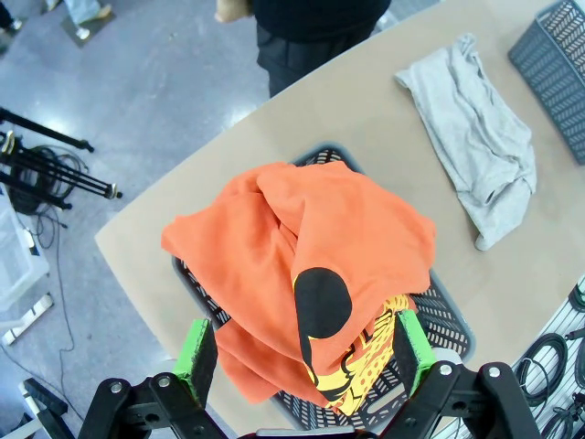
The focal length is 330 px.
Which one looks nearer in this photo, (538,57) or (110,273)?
(538,57)

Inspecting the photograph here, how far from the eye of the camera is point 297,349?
0.264 meters

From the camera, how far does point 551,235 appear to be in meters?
0.466

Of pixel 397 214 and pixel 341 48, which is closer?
pixel 397 214

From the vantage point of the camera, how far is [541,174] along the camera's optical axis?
476 millimetres

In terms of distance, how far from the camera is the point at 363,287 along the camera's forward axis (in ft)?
0.696

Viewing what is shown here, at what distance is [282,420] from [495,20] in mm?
843

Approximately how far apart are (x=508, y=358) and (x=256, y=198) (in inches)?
19.47

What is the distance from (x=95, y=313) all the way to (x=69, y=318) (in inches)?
6.70

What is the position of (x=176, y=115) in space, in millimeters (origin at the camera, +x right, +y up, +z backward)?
(-519, 472, -1374)

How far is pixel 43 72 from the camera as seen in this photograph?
1.415 m

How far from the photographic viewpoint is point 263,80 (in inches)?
54.66

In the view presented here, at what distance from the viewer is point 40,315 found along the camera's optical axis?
1.260 meters

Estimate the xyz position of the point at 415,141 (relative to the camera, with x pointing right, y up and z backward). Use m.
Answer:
(0.189, 0.122, -0.476)

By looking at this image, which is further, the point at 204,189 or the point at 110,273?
the point at 110,273

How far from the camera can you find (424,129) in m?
0.478

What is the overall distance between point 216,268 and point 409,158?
1.103 feet

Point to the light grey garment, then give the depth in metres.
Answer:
[474, 146], 0.453 metres
